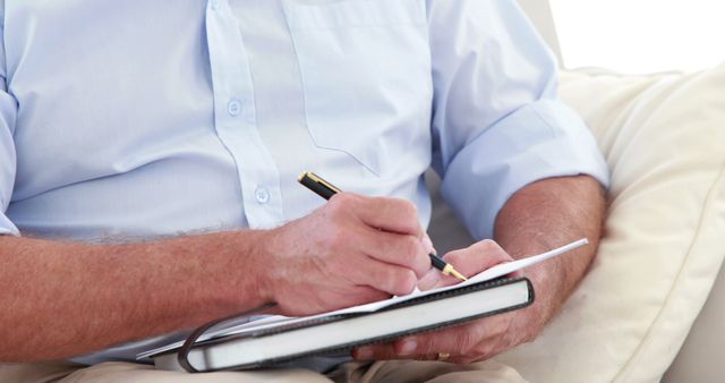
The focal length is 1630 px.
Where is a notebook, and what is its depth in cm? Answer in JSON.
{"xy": [351, 324], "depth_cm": 93.6}
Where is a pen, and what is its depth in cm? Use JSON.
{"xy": [333, 189], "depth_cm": 102.0}
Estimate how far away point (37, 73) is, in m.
1.11
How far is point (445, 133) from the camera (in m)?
1.32
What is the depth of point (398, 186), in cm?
124.8
